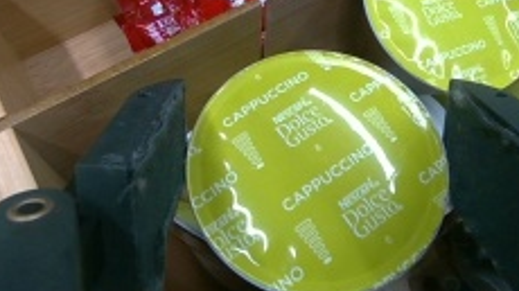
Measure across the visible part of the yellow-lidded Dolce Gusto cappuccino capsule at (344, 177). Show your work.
True size ≈ 4.4 cm
Endpoints: (188, 177), (445, 177)
Size in the image = 445 − 188 = 257 px
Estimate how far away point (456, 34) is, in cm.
13.2
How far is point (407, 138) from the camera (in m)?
0.085
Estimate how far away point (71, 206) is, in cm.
6.3
